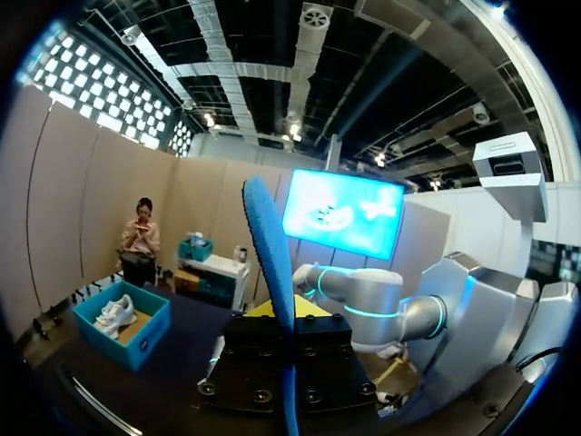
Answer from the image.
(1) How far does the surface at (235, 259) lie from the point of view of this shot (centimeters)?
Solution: approx. 207.4cm
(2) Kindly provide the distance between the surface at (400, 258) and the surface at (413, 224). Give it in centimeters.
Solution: approx. 44.9cm
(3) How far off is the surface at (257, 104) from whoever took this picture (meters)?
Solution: approx. 5.479m
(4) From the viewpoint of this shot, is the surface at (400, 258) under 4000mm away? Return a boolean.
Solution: true
